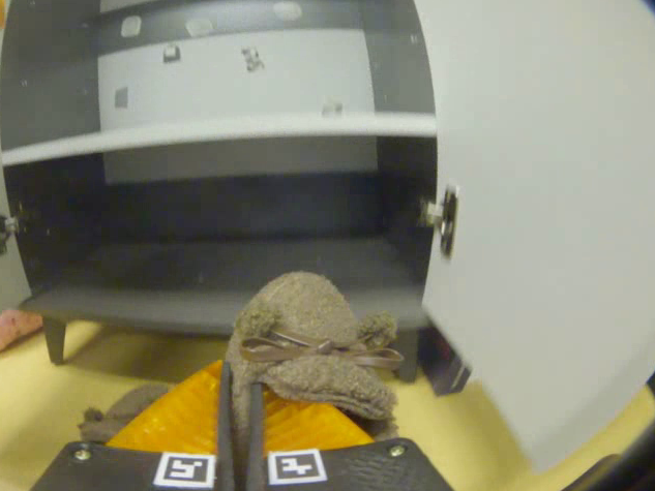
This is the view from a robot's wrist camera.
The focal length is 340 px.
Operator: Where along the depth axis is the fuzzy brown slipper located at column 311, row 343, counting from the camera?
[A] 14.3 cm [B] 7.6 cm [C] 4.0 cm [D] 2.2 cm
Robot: [A]
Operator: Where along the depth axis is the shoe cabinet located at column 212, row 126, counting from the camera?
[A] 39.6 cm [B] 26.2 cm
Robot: [B]
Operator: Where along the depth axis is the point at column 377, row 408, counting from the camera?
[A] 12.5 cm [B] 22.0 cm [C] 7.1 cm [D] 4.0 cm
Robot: [A]
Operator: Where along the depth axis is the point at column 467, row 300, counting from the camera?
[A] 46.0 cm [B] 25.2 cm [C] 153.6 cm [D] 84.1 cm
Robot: [B]
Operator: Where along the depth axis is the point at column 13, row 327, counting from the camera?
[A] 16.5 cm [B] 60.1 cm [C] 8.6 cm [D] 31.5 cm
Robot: [D]
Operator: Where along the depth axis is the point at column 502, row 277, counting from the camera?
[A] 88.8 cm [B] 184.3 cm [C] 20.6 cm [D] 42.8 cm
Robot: [C]
